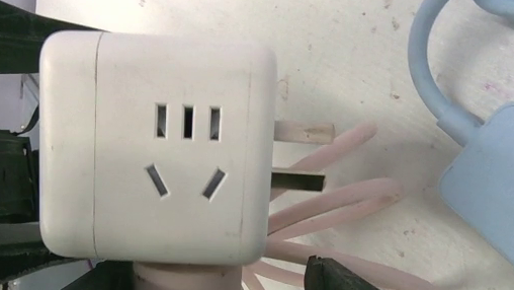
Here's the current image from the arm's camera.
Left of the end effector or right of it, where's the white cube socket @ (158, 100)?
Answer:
left
